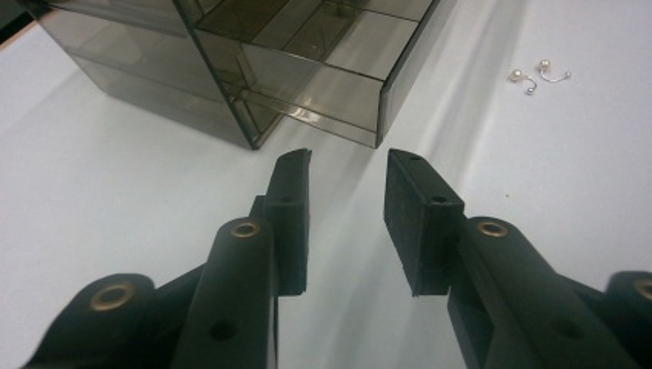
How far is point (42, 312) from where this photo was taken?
0.491 feet

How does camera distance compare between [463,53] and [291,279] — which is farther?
[463,53]

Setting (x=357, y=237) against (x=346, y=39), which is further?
(x=346, y=39)

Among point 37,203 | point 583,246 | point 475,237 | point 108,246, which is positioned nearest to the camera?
point 475,237

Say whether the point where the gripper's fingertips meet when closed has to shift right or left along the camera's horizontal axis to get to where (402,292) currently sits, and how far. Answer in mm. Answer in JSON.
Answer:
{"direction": "right", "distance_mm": 20}

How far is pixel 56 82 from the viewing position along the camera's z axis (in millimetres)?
246

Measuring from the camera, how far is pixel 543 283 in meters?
0.059

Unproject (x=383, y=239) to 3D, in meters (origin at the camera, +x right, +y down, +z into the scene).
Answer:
(0.025, 0.023, 0.143)

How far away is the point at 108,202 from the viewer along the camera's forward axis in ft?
0.584

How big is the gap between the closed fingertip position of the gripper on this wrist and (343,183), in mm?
49

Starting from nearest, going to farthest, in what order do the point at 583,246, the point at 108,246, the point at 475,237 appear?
1. the point at 475,237
2. the point at 583,246
3. the point at 108,246

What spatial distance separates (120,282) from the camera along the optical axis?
0.063 metres

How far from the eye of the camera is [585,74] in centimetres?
17.3

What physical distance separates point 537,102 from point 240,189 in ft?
0.516

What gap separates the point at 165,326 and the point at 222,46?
0.108 meters

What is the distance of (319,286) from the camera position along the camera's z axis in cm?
13.7

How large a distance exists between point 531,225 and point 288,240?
109 mm

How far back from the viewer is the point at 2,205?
0.189 meters

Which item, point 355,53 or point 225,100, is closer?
point 225,100

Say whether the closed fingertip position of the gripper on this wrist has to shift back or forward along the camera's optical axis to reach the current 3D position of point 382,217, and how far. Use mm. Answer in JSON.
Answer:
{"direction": "forward", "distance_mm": 37}

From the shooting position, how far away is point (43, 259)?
0.541 ft

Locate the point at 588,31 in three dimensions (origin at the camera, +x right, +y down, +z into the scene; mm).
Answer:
(150, -88, 190)

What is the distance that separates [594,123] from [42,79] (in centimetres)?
35.9

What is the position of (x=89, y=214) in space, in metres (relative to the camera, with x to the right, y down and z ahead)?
(-0.125, 0.016, 0.175)

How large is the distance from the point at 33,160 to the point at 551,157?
0.289 metres

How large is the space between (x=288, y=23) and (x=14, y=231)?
0.182m

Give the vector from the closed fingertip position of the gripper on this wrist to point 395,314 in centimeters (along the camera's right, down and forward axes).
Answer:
(1.7, 4.7, 1.5)
